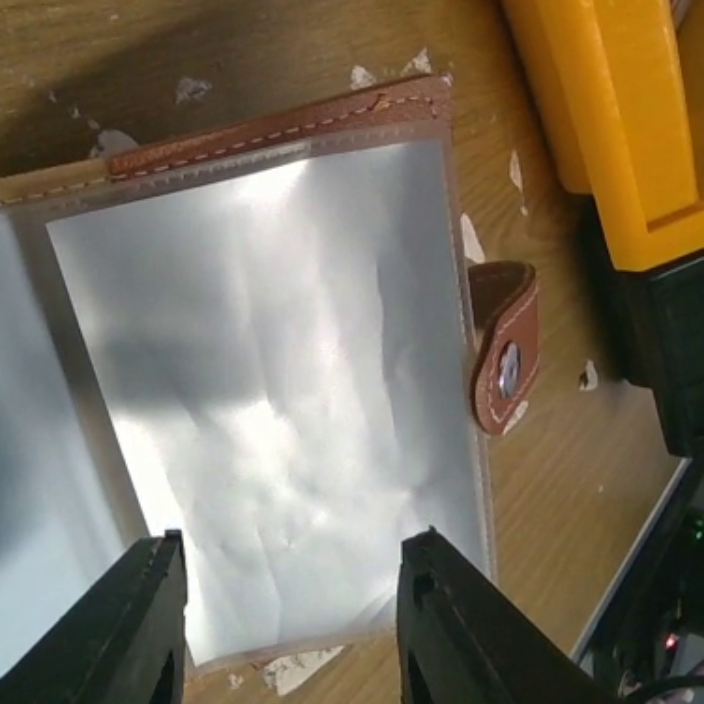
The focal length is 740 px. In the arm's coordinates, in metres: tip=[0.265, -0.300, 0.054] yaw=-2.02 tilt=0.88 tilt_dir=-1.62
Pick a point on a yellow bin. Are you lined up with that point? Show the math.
Yellow bin: pixel (701, 47)
Going straight down, the gripper lands at: (130, 509)
Error right in the picture ≈ 0.228 m
Error up in the picture ≈ 0.102 m
Picture right, in the arm's axes = (cos(yaw), sin(yaw)) = (cos(-2.02), sin(-2.02)) = (-0.434, -0.901)
Picture up, in the arm's axes = (-sin(yaw), cos(yaw)) = (0.901, -0.434)
Move = error right · picture right + error up · picture up = 0.228 · (-0.434, -0.901) + 0.102 · (0.901, -0.434) = (-0.007, -0.250) m
New position = tip + move = (0.265, -0.300) + (-0.007, -0.250) = (0.258, -0.550) m
Distance to move = √((-0.007)² + (-0.250)²) = 0.250 m
Lined up (within 0.02 m)? 0.250 ≥ 0.02, so no
